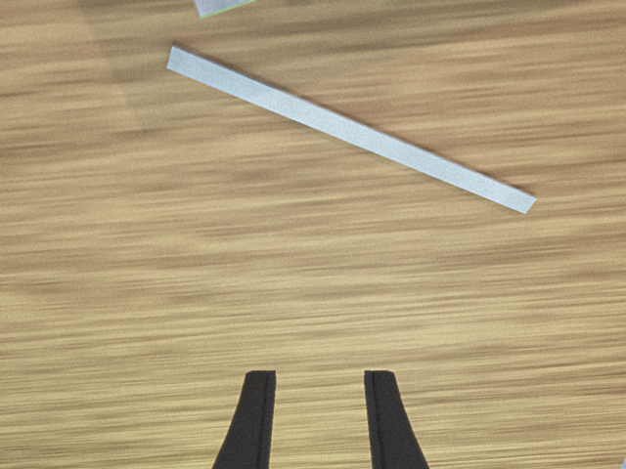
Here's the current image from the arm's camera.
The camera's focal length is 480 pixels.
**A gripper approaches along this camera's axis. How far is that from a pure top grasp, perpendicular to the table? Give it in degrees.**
33

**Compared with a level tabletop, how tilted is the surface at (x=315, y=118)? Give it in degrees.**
0

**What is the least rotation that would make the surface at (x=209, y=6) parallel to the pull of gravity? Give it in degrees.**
89

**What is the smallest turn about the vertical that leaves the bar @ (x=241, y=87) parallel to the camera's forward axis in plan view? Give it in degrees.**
64

